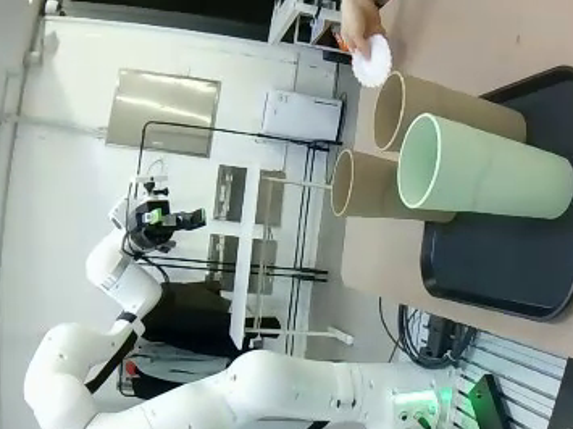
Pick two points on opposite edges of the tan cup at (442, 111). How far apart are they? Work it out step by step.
Actual span ≈ 15.7 cm
Endpoints: (375, 111), (514, 111)
Span in pixels = 514 - 375 = 139 px
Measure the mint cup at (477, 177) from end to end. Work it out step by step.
Actual span ≈ 17.1 cm
Endpoints: (401, 155), (568, 204)
Span in pixels = √((568 - 401)² + (204 - 155)²) = 174 px
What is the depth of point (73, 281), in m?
4.063
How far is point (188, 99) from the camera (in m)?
4.187
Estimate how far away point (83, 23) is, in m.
3.864
